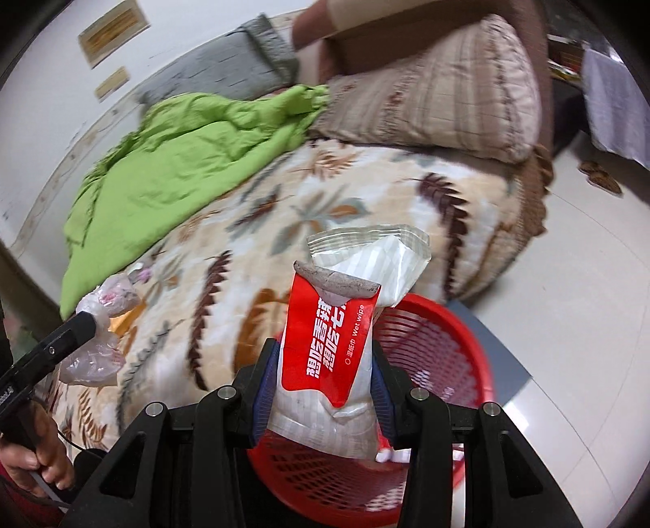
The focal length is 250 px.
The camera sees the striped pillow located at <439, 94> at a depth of 30 cm.
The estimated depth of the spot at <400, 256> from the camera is 10 cm.
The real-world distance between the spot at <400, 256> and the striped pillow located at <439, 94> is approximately 41 cm.
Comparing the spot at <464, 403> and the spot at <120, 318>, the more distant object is the spot at <120, 318>.
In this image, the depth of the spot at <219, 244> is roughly 44 cm.
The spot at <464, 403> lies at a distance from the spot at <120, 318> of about 58 cm.
